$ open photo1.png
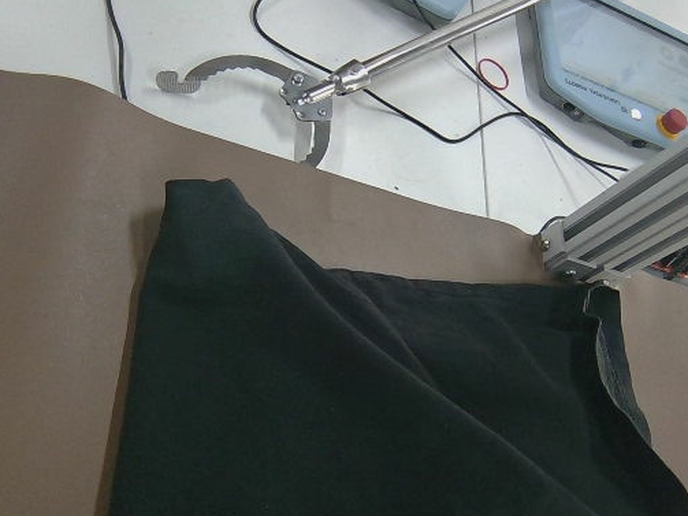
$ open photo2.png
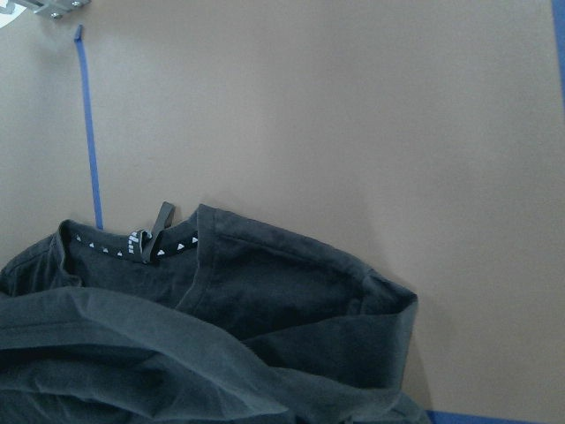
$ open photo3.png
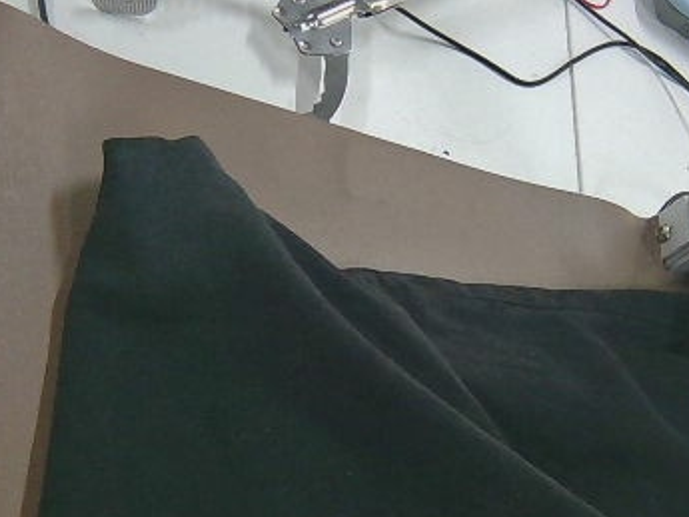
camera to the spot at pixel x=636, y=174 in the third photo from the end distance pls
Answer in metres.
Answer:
0.396
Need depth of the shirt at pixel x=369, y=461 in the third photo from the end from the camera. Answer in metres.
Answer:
0.335
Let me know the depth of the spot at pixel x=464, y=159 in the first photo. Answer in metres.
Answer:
0.637
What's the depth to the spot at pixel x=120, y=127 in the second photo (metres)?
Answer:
0.392
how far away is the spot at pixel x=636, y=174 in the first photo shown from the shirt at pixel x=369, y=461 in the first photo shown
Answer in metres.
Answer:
0.241
